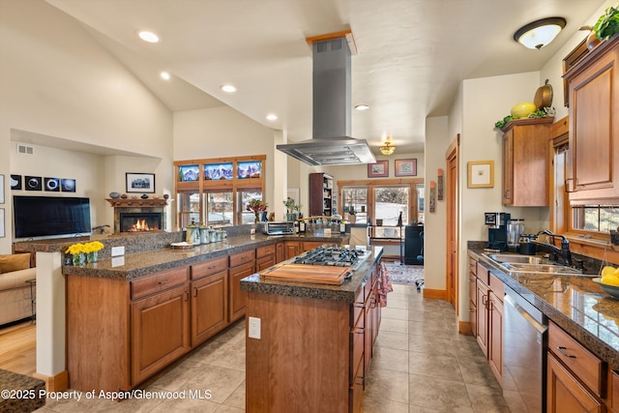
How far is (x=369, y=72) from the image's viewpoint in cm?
294

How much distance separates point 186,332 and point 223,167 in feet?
17.6

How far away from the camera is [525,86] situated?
116 inches

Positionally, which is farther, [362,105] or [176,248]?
[362,105]

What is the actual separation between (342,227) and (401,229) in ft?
11.5

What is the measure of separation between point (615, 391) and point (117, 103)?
8058 mm

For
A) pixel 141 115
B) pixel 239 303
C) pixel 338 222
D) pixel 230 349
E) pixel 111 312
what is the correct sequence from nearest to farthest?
1. pixel 111 312
2. pixel 230 349
3. pixel 239 303
4. pixel 338 222
5. pixel 141 115

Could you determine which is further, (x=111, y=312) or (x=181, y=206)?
(x=181, y=206)

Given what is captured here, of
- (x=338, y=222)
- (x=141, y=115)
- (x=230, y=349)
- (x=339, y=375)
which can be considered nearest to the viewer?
(x=339, y=375)

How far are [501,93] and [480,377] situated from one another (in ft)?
8.67

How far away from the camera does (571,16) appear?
82.1 inches

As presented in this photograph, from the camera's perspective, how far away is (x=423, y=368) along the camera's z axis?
2.51m

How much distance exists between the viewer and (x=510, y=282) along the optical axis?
1.87 m

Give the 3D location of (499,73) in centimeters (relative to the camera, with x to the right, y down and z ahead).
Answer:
(187, -131, 294)

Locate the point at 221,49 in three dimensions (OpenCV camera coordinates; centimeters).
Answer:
(-76, -135, 257)

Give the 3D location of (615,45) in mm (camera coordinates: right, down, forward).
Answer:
(1494, -783, 1458)

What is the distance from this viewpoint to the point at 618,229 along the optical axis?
5.96ft

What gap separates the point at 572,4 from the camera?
195 centimetres

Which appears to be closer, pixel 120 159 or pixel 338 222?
pixel 338 222

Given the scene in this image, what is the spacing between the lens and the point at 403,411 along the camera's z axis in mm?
1997

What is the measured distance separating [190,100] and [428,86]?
6.08 metres

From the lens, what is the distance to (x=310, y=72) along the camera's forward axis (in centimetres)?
297

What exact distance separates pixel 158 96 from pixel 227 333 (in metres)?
6.55
